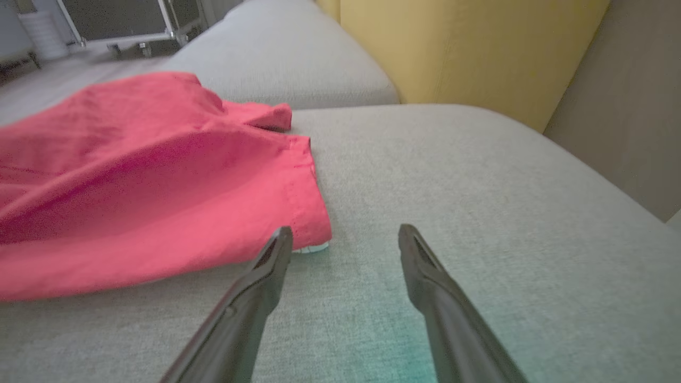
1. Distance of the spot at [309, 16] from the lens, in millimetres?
1088 millimetres
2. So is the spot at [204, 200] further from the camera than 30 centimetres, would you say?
no
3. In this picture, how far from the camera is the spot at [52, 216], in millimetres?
142 millimetres
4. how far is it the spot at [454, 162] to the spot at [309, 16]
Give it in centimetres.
117.4 centimetres
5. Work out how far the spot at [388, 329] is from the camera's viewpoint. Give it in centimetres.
13.0 centimetres
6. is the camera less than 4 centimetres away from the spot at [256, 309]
no
